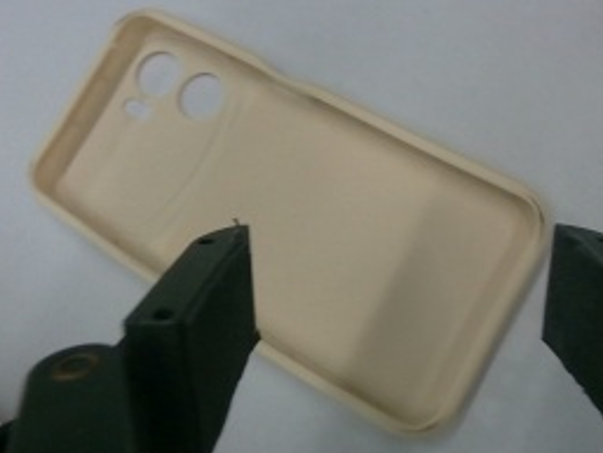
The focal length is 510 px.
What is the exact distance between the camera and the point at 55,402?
6.1 centimetres

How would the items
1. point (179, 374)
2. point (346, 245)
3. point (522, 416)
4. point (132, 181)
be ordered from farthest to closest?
point (132, 181)
point (346, 245)
point (522, 416)
point (179, 374)

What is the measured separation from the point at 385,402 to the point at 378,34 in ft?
0.40

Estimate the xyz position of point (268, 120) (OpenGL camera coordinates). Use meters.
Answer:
(-0.011, 0.037, -0.182)

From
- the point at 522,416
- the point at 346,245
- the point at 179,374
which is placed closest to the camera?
the point at 179,374

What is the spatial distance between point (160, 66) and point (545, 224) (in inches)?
5.90

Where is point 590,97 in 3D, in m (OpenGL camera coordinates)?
(0.091, 0.041, -0.151)

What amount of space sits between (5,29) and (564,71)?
0.22 m

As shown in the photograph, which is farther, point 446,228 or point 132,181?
point 132,181

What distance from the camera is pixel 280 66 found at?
18.5 cm

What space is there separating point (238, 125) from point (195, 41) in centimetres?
4.0

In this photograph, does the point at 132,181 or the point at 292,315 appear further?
the point at 132,181

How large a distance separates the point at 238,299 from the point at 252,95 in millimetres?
115

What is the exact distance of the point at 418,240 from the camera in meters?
0.16

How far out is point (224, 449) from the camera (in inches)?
6.55

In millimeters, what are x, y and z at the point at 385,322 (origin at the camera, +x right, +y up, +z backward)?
(27, -30, -158)

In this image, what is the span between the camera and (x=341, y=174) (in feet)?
0.56

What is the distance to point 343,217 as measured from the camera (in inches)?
6.61

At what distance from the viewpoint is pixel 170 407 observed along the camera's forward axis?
69mm

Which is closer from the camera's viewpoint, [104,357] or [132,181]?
[104,357]

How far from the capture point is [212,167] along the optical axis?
0.609 ft

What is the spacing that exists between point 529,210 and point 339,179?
0.06m

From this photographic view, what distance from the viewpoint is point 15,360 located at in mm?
195
